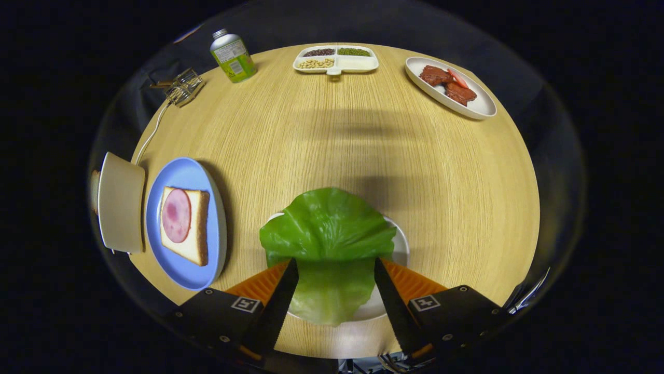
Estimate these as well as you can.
At which pixel can you see a square black-and-white marker, and how far away, in cm? -> 245,304, 6.1 centimeters
